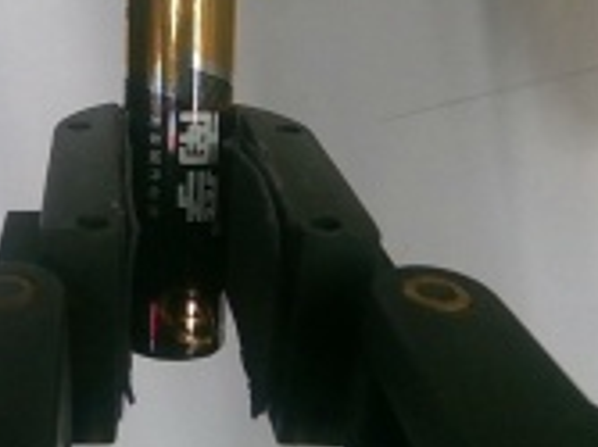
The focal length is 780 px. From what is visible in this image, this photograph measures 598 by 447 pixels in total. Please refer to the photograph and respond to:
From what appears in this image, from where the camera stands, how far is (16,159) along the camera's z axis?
217 millimetres

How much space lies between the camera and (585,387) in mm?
291

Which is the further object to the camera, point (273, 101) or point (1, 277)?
point (273, 101)

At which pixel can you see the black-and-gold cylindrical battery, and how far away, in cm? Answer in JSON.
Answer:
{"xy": [180, 162], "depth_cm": 9.6}

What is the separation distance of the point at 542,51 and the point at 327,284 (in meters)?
0.197

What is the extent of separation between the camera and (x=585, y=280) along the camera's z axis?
0.280 m

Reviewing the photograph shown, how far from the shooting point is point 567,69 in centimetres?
25.9

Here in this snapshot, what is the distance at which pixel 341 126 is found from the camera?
0.798 feet

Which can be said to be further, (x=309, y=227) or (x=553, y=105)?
(x=553, y=105)

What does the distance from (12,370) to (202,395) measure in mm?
198

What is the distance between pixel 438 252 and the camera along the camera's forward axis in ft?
0.864

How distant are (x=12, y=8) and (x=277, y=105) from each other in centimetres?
8.3

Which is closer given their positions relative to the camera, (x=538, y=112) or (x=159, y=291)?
(x=159, y=291)

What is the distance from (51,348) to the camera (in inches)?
2.47

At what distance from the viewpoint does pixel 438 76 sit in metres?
0.248

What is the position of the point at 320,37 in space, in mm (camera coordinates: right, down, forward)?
(6, -55, 234)

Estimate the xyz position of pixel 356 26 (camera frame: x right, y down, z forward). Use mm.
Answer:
(16, -58, 237)

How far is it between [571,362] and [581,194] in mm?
57
